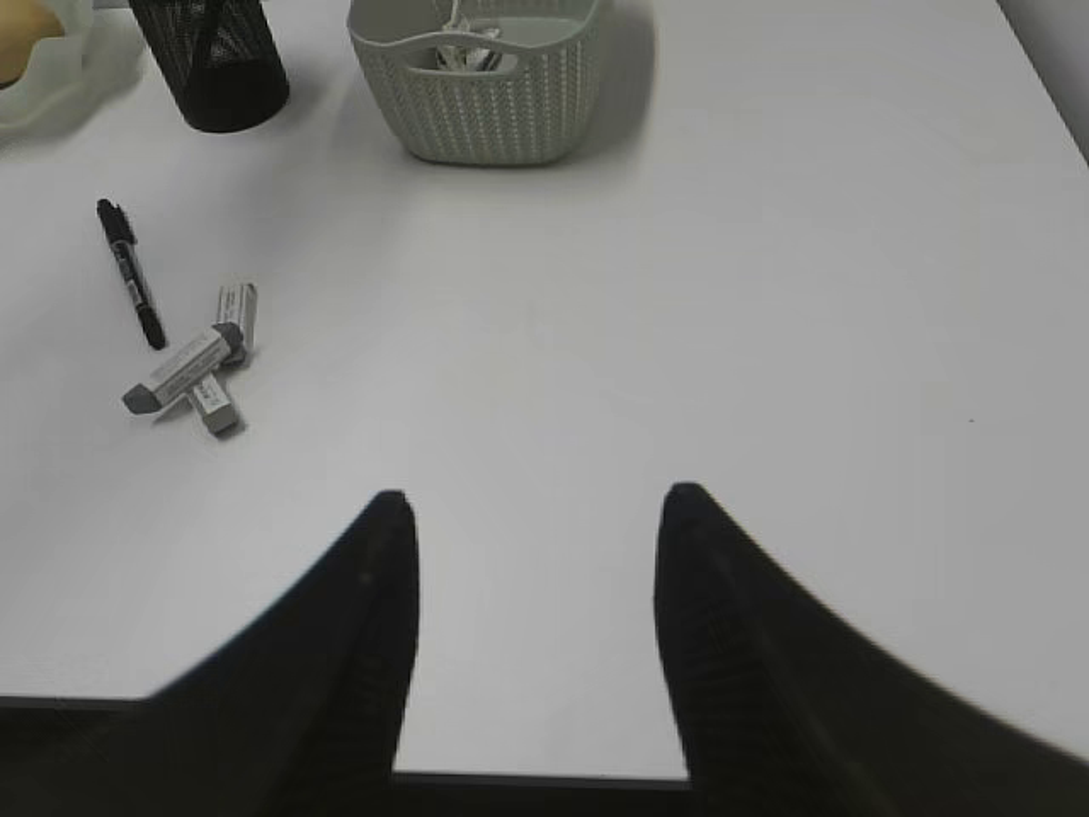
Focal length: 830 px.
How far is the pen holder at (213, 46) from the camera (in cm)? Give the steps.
Physical span ≈ 7.3 cm
Edge pixels: (164, 73), (270, 35)
Span in pixels = √((270 − 164)² + (73 − 35)²) = 113 px
Distance = focal length × physical span ÷ span in pixels = 830 × 7.3 ÷ 113 = 53.6 cm
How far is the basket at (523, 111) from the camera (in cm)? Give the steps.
Physical span ≈ 13.8 cm
Edge pixels: (368, 82), (599, 82)
Span in pixels = 599 − 368 = 231 px
Distance = focal length × physical span ÷ span in pixels = 830 × 13.8 ÷ 231 = 49.6 cm
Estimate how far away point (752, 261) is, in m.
0.47
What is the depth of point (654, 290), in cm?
46.3
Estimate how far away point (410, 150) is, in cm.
54.0
